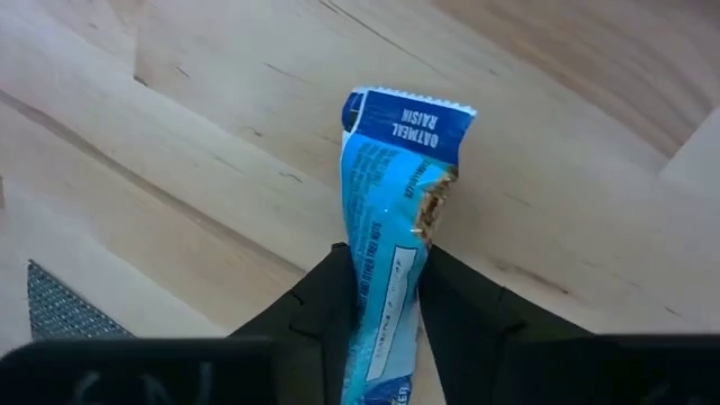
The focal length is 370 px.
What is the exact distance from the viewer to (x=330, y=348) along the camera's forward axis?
6.2 centimetres

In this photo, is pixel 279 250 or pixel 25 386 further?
pixel 279 250

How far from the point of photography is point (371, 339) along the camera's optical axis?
0.295 feet

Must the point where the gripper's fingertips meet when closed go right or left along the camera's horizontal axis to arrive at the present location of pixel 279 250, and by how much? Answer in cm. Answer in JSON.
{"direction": "left", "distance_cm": 3.9}

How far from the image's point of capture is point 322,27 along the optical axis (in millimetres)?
104

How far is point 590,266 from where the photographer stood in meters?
0.096

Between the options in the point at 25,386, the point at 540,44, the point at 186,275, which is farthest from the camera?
the point at 186,275

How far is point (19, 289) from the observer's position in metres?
0.226

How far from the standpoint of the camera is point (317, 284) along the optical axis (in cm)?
7.8

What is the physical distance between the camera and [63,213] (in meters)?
0.183

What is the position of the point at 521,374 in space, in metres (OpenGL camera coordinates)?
(0.024, -0.026, -0.054)

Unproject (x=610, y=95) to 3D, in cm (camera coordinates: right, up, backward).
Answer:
(5.8, 2.4, -8.3)

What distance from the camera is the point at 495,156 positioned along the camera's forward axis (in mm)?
97

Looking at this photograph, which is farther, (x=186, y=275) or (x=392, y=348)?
(x=186, y=275)

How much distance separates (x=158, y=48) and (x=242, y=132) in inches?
1.71

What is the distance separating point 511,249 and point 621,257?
2.6cm

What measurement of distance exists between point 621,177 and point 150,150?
0.158 meters

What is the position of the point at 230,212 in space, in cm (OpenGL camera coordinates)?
(-4.8, -0.4, -13.9)

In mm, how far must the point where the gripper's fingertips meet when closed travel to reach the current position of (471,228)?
25

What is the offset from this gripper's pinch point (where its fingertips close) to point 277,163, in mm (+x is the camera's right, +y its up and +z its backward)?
(-38, 31, -15)

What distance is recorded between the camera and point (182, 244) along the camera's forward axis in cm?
15.5

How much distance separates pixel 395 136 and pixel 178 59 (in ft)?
0.291

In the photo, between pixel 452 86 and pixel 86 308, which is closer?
pixel 452 86

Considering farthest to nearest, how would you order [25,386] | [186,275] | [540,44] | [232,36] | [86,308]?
[86,308], [186,275], [232,36], [540,44], [25,386]

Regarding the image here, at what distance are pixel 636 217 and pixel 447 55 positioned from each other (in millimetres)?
61

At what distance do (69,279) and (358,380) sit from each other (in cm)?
19.1

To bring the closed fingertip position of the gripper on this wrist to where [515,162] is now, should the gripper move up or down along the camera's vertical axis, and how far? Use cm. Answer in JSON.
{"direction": "up", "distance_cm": 2.8}
